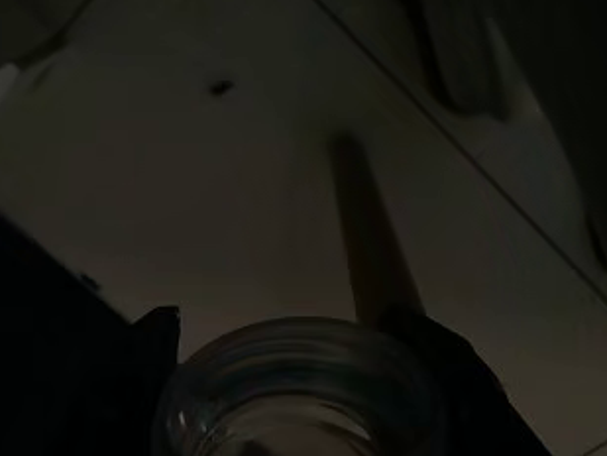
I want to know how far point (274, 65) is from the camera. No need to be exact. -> 60 centimeters.
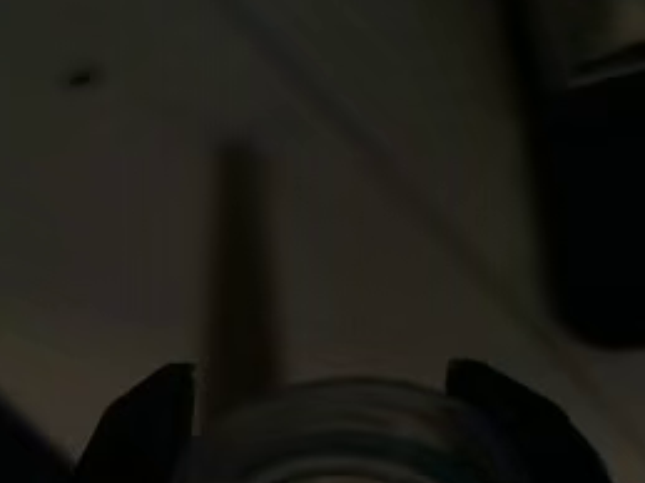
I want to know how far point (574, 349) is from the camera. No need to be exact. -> 66 centimeters.
